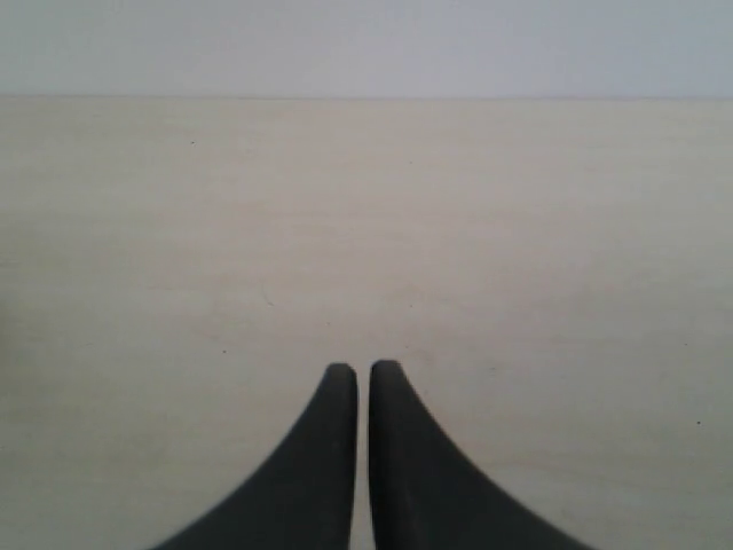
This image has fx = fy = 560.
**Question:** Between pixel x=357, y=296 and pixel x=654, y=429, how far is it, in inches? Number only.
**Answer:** 7.5

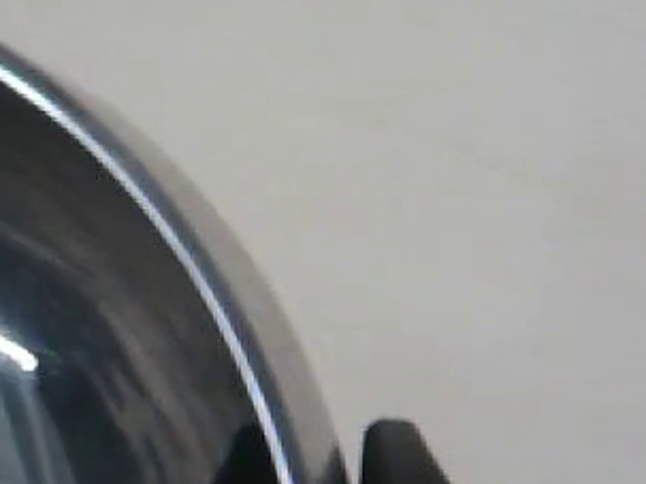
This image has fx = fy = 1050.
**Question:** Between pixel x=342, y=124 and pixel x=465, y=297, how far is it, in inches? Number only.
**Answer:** 2.7

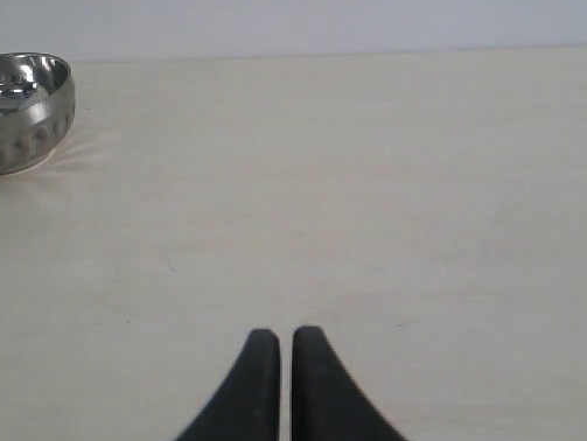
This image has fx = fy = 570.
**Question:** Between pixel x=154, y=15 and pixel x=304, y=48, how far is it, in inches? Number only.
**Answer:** 6.6

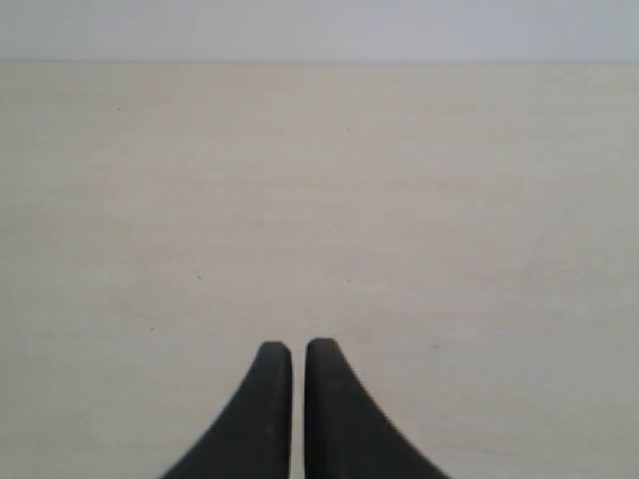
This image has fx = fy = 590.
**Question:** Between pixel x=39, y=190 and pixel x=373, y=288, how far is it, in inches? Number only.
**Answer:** 11.0

